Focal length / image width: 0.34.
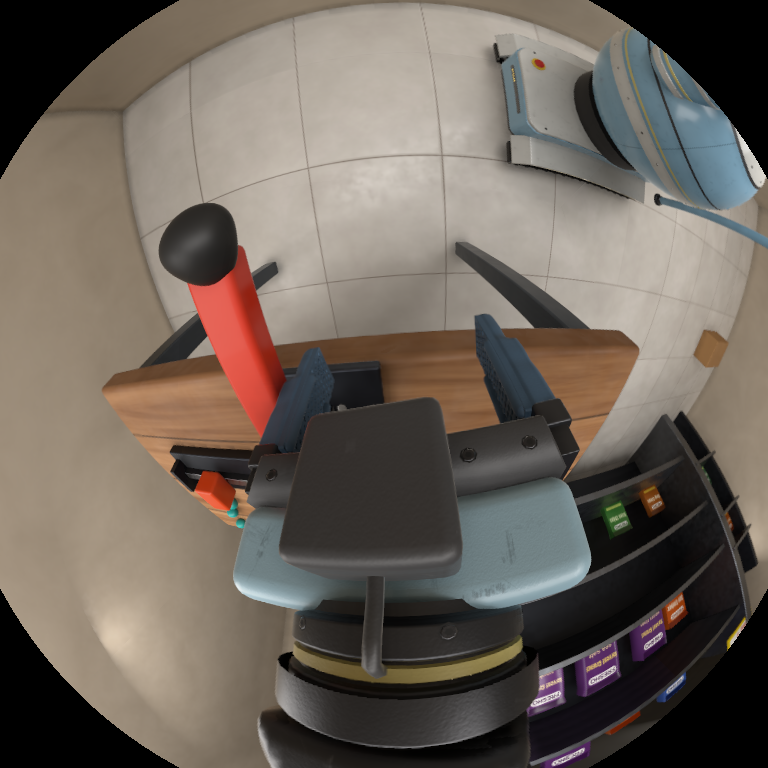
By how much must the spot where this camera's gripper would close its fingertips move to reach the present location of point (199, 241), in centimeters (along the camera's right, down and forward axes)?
(-7.3, -2.8, -9.1)

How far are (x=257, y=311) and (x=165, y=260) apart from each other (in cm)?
5.0

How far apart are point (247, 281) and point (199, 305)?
24 millimetres

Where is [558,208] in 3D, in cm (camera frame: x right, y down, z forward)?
(67.3, -67.7, 69.2)

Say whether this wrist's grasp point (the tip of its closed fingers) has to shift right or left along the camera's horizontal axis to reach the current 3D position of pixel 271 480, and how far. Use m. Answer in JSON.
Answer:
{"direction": "left", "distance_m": 0.045}

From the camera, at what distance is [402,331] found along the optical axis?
1.071 meters

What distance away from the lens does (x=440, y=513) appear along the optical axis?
3.6 centimetres

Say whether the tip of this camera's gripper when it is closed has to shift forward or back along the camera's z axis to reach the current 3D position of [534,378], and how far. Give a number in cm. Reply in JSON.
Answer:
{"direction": "back", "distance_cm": 6.5}

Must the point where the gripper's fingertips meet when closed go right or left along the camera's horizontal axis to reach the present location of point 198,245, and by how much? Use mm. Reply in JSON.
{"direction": "left", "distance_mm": 73}

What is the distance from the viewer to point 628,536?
1289 millimetres

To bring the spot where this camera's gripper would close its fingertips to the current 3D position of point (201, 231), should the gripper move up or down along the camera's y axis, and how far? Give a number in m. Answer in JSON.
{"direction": "up", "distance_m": 0.032}

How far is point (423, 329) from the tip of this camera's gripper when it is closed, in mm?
943

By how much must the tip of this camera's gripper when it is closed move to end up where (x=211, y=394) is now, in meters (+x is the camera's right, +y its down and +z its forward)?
(-0.204, 0.033, 0.096)

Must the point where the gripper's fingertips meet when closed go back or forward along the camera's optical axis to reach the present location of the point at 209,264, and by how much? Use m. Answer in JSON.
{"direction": "back", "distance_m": 0.083}

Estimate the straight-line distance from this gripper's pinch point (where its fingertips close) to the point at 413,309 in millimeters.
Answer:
901

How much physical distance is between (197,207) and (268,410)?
104mm

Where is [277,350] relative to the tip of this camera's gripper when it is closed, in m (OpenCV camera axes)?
(-0.120, -0.014, 0.099)

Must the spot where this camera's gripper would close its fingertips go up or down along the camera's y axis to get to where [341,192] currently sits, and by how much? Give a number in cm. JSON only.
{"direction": "up", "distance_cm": 62.9}

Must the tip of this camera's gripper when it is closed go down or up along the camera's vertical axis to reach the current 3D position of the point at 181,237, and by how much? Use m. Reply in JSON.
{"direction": "up", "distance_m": 0.030}

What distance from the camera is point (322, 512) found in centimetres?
4.1
